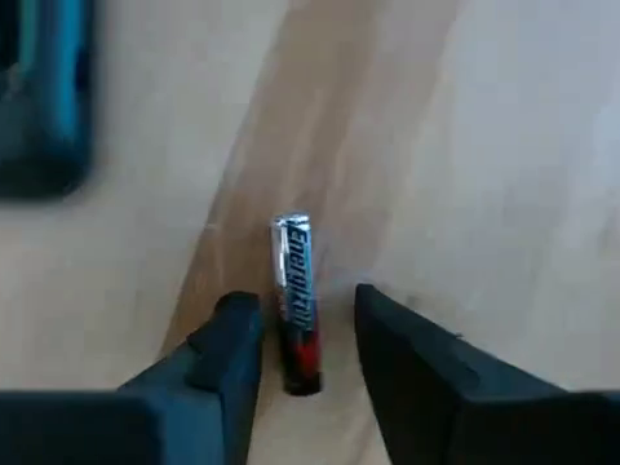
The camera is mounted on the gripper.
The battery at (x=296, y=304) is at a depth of 3.6 in.
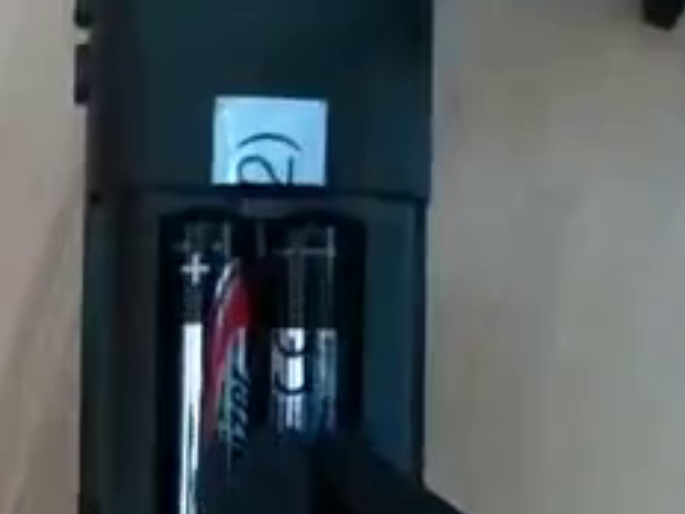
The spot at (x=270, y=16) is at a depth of 3.9 in.
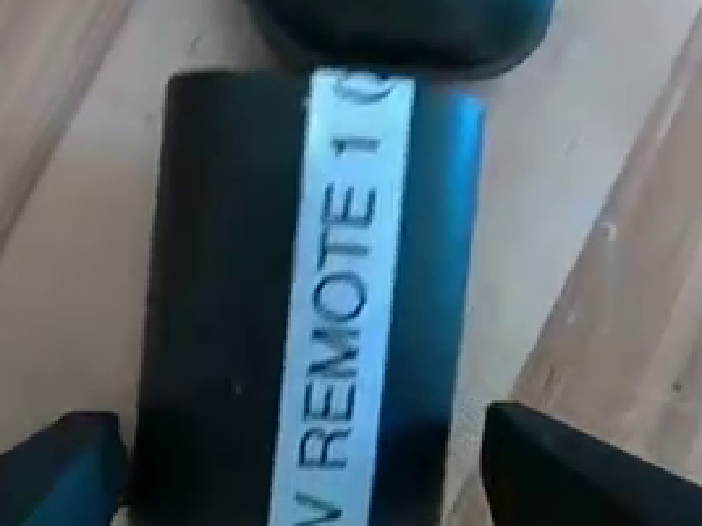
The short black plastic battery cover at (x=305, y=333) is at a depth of 3.7 in.
